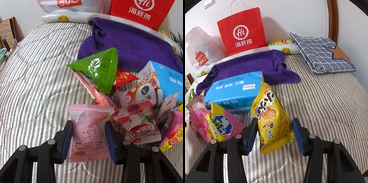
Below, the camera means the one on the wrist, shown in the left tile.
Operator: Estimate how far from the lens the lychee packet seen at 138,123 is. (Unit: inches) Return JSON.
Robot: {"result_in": 5}
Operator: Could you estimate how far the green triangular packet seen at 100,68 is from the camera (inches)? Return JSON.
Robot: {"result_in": 6}
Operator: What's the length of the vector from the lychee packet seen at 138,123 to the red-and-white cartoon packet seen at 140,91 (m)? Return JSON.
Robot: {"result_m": 0.05}
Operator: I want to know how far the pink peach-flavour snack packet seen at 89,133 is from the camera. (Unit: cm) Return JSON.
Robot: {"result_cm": 10}
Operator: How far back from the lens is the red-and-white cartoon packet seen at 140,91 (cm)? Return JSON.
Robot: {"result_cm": 13}
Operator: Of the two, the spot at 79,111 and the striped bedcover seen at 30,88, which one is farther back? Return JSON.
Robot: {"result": "striped bedcover seen at 30,88"}
